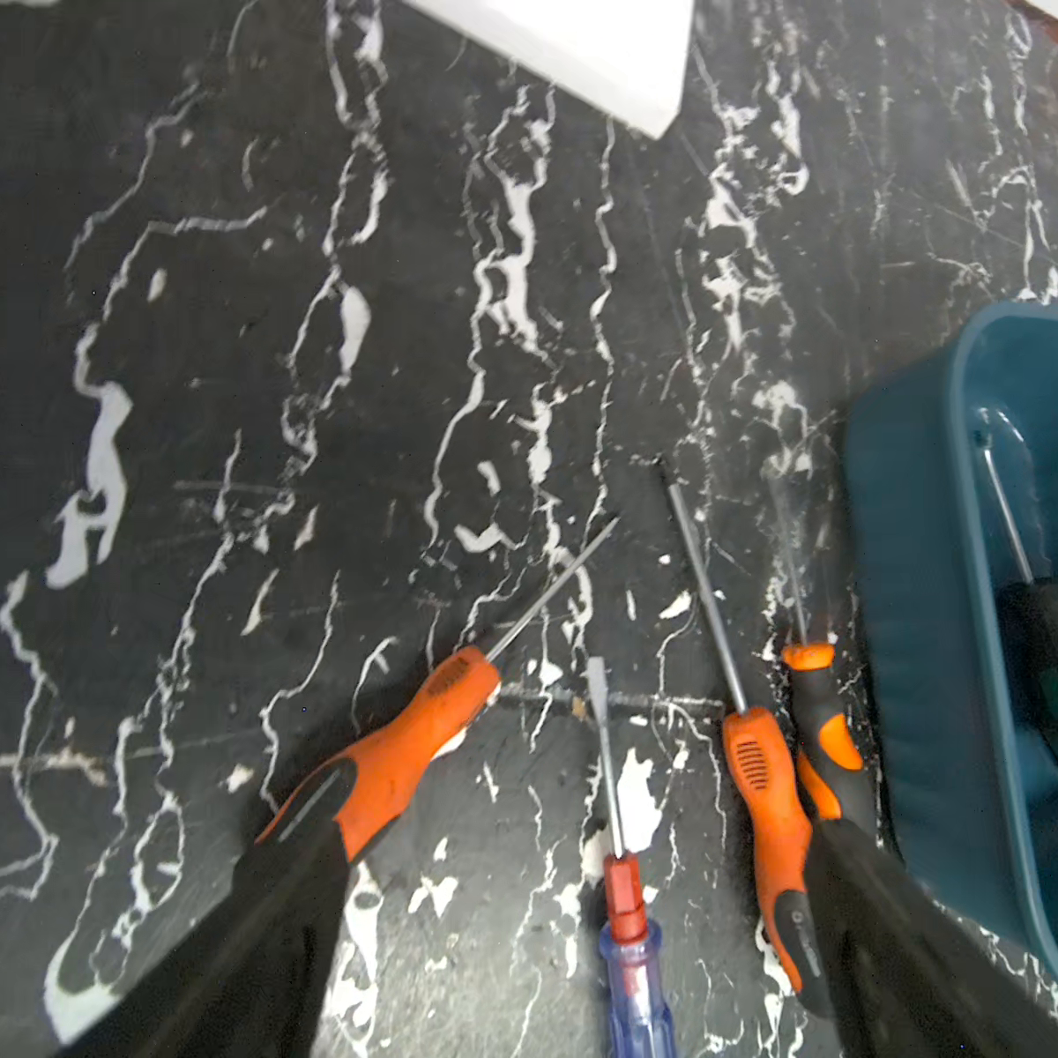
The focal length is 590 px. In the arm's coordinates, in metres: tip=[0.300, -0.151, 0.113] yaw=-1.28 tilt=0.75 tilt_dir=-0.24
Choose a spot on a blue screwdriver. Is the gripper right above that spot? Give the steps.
Blue screwdriver: pixel (637, 972)
Spot straight below the gripper: (450, 747)
Offset right in the picture ≈ 0.061 m
Offset up in the picture ≈ -0.068 m
Picture right, in the arm's axes = (cos(yaw), sin(yaw)) = (cos(-1.28), sin(-1.28)) = (0.287, -0.958)
Picture up, in the arm's axes = (-sin(yaw), cos(yaw)) = (0.958, 0.287)
Move = offset right × picture right + offset up × picture up = 0.061 × (0.287, -0.958) + (-0.068) × (0.958, 0.287) = (-0.048, -0.078) m
Target = tip + move = (0.300, -0.151) + (-0.048, -0.078) = (0.252, -0.229) m
Length of the move = √((-0.048)² + (-0.078)²) = 0.092 m
Lined up (within 0.02 m)? 0.092 ≥ 0.02, so no
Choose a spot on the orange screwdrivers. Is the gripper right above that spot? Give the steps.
Orange screwdrivers: pixel (393, 761)
Spot straight below the gripper: (450, 747)
Offset right in the picture ≈ -0.017 m
Offset up in the picture ≈ -0.001 m
Picture right, in the arm's axes = (cos(yaw), sin(yaw)) = (cos(-1.28), sin(-1.28)) = (0.287, -0.958)
Picture up, in the arm's axes = (-sin(yaw), cos(yaw)) = (0.958, 0.287)
Move = offset right × picture right + offset up × picture up = -0.017 × (0.287, -0.958) + (-0.001) × (0.958, 0.287) = (-0.006, 0.016) m
Target = tip + move = (0.300, -0.151) + (-0.006, 0.016) = (0.294, -0.135) m
Length of the move = √((-0.006)² + 0.016²) = 0.017 m
Lined up (within 0.02 m)? 0.017 < 0.02, so yes
